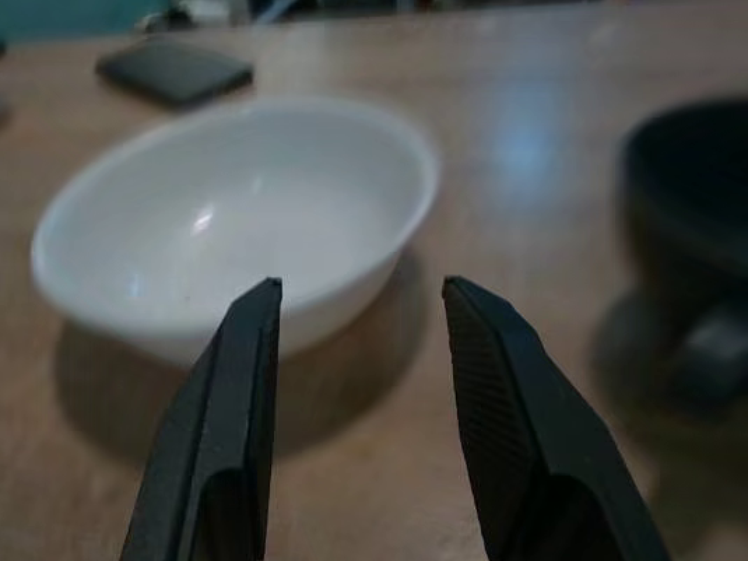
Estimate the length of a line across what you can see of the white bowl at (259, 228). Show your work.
Actual size ≈ 15.1 cm
Opposite edges: (32, 251), (426, 212)
Size in pixels = √((426 − 32)² + (251 − 212)²) = 396 px
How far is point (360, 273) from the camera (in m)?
0.197
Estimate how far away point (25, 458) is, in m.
0.198
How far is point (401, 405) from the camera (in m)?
0.185
